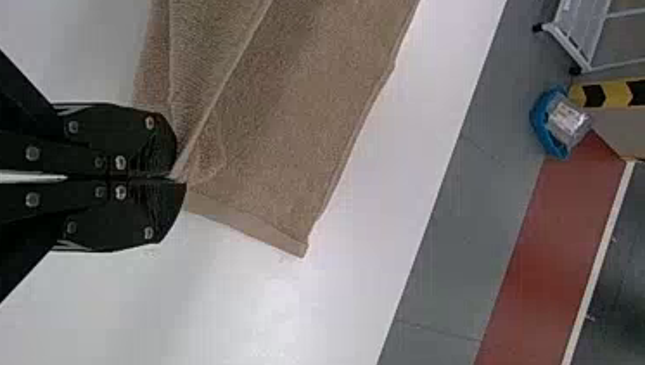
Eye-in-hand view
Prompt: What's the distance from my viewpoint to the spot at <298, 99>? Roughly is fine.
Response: approximately 0.3 meters

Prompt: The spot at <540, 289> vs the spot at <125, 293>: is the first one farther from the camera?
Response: yes

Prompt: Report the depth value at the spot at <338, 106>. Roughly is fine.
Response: approximately 0.3 meters

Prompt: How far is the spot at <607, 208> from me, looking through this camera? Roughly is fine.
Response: approximately 2.4 meters

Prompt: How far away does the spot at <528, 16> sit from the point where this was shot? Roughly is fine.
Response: approximately 1.8 meters

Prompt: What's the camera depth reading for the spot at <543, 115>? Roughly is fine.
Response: approximately 1.8 meters

